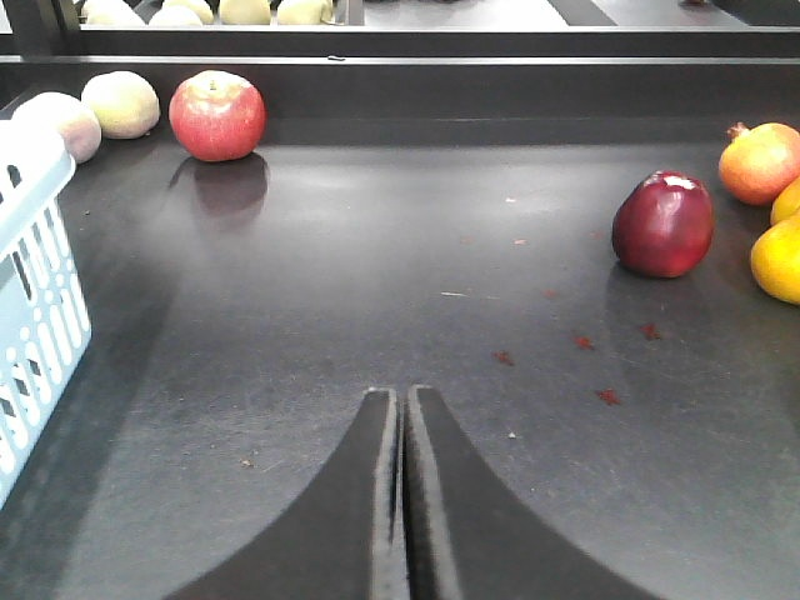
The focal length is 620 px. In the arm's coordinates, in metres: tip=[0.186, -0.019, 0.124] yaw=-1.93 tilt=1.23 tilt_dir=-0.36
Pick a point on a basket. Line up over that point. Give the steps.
Basket: at (45, 330)
Going straight down, the gripper lands: below the image
Offset right in the image ≈ -0.213 m
Offset up in the image ≈ 0.200 m
Image right, in the arm's axes = (cos(yaw), sin(yaw)) = (cos(-1.93), sin(-1.93)) = (-0.352, -0.936)
Image up, in the arm's axes = (-sin(yaw), cos(yaw)) = (0.936, -0.352)
Move = offset right · image right + offset up · image up = -0.213 · (-0.352, -0.936) + 0.200 · (0.936, -0.352) = (0.262, 0.129) m
Goal = tip + move = (0.186, -0.019) + (0.262, 0.129) = (0.448, 0.110) m
Distance to move = √(0.262² + 0.129²) = 0.292 m
Lined up before moving (within 0.02 m)? 0.292 ≥ 0.02, so no
